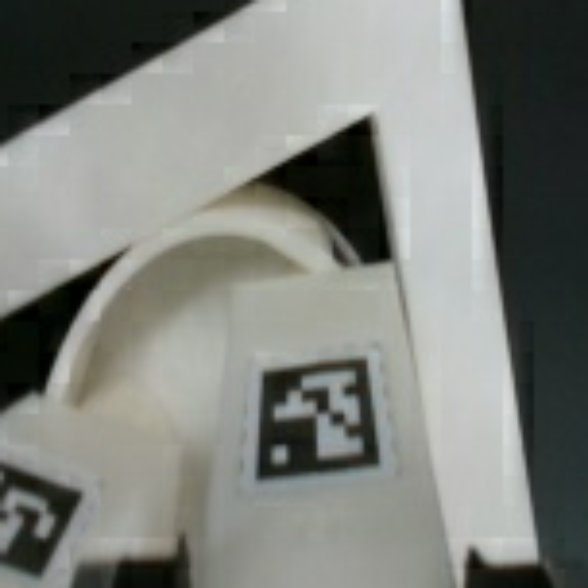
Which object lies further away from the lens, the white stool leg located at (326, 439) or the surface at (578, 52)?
the surface at (578, 52)
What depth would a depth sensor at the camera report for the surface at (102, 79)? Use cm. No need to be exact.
17 cm
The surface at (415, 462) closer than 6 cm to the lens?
no
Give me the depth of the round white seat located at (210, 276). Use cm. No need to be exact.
16 cm
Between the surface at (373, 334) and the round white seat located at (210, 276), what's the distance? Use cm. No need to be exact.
7 cm
